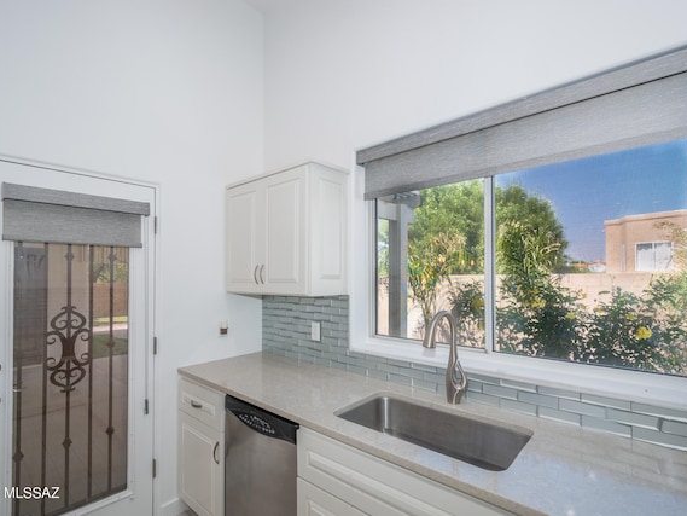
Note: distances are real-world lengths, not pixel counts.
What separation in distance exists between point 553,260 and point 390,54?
1.44 metres

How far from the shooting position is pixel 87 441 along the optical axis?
208cm

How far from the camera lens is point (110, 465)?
2154 millimetres

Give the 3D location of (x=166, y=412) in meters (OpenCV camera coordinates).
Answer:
(-1.12, 0.97, 2.37)

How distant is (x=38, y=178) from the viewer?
6.35 ft

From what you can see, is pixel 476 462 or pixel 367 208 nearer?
pixel 476 462

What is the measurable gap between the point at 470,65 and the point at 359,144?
29.0 inches

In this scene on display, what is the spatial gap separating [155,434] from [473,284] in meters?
2.10

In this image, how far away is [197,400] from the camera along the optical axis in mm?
2235

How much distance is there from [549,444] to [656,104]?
130 cm

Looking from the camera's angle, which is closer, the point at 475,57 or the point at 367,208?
the point at 475,57

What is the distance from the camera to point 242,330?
9.20 feet

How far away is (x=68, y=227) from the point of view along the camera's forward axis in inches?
78.6

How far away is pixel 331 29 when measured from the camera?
2.53m

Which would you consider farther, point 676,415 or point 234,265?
point 234,265

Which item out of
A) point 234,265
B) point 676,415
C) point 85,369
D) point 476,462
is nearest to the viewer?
point 676,415

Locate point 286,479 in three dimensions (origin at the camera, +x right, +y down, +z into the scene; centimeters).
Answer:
(-26, 100, 170)

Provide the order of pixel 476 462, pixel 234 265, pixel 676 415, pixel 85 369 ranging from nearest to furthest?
pixel 676 415, pixel 476 462, pixel 85 369, pixel 234 265

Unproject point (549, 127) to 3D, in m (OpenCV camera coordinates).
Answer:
(0.89, -0.56, 1.62)

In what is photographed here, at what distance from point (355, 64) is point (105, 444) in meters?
2.69

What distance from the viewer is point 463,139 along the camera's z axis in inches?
74.4

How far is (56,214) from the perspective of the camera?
1957 millimetres

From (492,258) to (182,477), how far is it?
7.41ft
